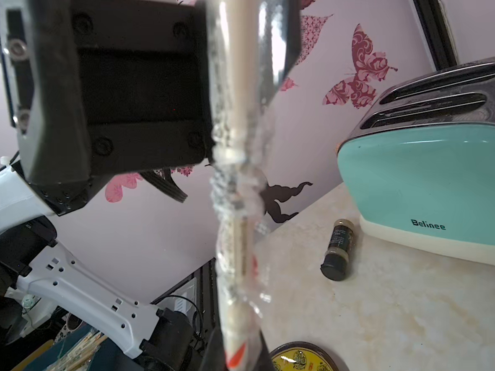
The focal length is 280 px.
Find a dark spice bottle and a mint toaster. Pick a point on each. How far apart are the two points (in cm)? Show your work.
Dark spice bottle: pixel (337, 247), depth ≈ 49.9 cm
Mint toaster: pixel (455, 184), depth ≈ 32.5 cm
Offset across the image ≈ 12.9 cm
Depth offset = 49.9 − 32.5 = 17.4 cm
Distance = √(offset across the image² + depth offset²) = √(12.9² + 17.4²) = 21.7 cm
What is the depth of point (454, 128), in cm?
30.2
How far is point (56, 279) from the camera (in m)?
0.381
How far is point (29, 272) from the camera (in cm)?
36.6
